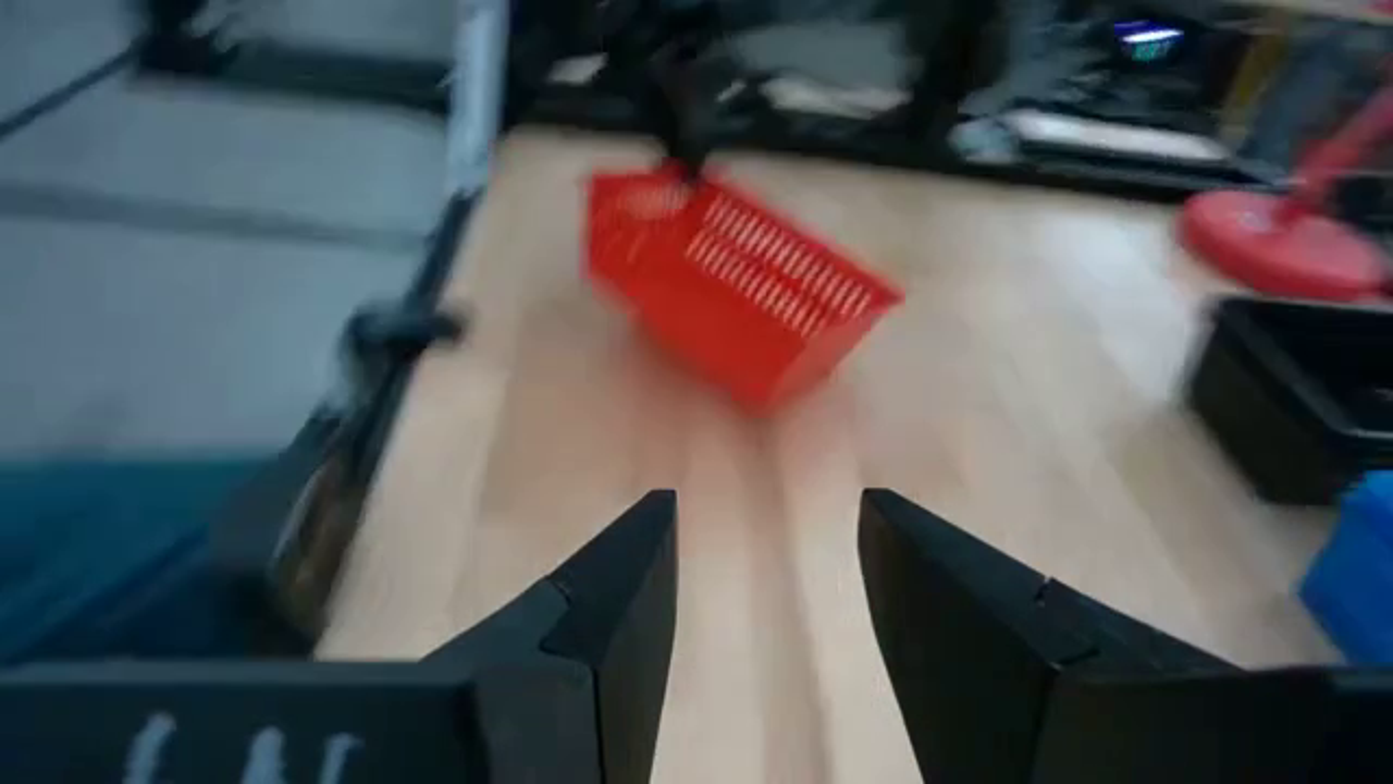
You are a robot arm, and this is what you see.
1. For a two-finger grasp, how wide is the red basket?
9.5 centimetres
2. If you measured the red basket with a tape, what would you get along its longest side?
15.2 centimetres
